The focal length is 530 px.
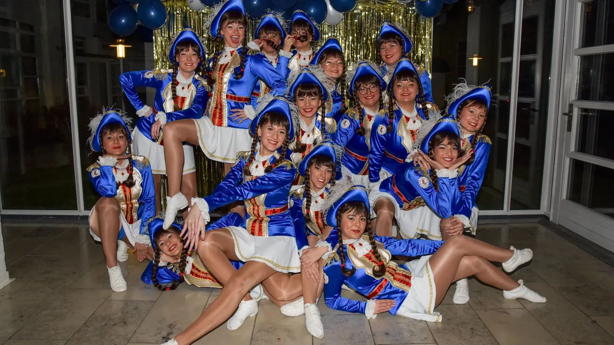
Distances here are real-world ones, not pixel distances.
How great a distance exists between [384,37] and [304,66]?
691 mm

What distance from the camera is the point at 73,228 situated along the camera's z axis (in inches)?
194

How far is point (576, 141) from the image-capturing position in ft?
15.6

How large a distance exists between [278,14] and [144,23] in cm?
111

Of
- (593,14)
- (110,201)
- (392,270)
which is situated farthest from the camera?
(593,14)

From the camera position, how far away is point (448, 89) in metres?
5.05

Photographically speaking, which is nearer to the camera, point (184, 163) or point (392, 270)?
point (392, 270)

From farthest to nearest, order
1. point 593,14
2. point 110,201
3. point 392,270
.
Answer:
point 593,14 > point 110,201 > point 392,270

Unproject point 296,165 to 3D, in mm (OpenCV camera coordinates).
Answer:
(-68, -45, 3570)

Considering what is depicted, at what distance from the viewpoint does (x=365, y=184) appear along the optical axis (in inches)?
160

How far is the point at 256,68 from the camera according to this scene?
3.87m

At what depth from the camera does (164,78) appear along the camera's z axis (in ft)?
13.2

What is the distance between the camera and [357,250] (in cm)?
302

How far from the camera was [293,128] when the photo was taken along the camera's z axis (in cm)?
330

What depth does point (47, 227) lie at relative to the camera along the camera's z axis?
4.92 meters

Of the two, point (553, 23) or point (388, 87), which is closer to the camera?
point (388, 87)

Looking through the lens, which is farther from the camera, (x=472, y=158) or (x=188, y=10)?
(x=188, y=10)

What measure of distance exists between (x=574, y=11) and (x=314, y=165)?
120 inches

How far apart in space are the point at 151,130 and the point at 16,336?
1.64 m

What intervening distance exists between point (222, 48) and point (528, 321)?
2.77 meters

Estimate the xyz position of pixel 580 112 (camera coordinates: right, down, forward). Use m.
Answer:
(2.42, -0.53, 4.70)

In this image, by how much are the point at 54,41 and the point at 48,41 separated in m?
0.06

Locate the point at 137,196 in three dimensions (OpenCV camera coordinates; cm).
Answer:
(-122, 17, 381)
